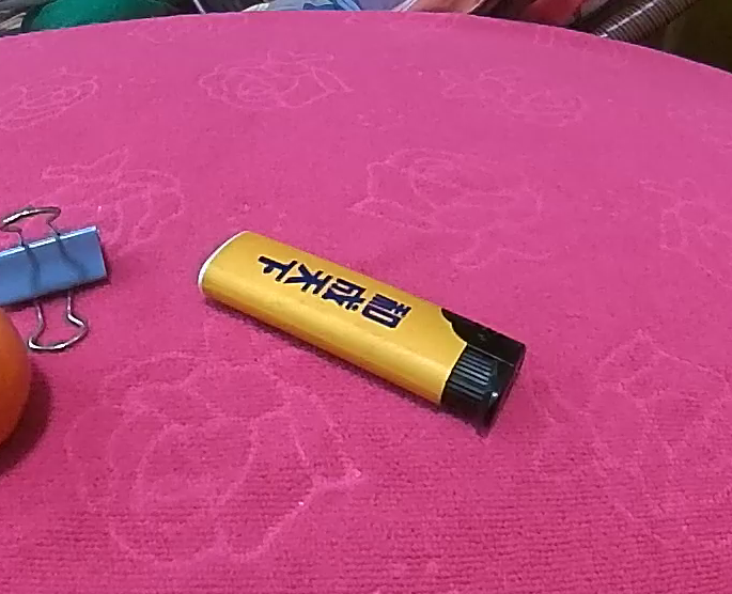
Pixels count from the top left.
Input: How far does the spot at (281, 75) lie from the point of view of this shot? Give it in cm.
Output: ~28.0 cm
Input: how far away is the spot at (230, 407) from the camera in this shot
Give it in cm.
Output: ~14.2 cm
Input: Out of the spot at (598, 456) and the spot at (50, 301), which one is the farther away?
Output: the spot at (50, 301)
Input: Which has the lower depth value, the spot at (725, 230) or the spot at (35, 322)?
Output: the spot at (35, 322)
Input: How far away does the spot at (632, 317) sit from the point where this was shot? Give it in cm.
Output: ~17.8 cm
